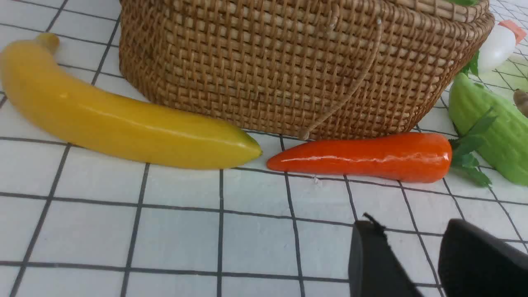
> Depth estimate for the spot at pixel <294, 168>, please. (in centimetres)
26.9
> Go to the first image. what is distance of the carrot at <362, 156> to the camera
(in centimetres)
27.4
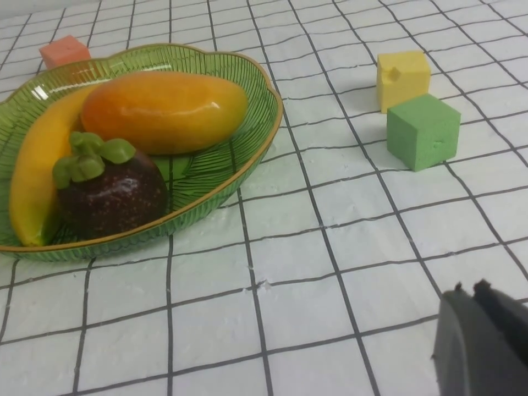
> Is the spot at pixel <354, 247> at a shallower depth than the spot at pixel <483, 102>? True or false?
true
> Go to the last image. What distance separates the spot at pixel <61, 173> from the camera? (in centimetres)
29.7
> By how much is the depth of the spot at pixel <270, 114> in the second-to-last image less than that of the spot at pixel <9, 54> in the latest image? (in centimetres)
33.0
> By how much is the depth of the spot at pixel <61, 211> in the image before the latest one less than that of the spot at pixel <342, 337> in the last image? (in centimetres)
3.9
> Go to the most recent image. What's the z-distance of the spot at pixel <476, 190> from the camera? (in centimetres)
31.4
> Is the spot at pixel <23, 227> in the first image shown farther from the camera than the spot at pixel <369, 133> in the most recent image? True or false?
false
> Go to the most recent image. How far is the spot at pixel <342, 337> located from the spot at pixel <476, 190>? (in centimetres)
13.8
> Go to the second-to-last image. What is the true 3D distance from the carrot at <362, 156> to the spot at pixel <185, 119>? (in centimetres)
13.0
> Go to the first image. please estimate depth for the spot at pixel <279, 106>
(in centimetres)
27.1
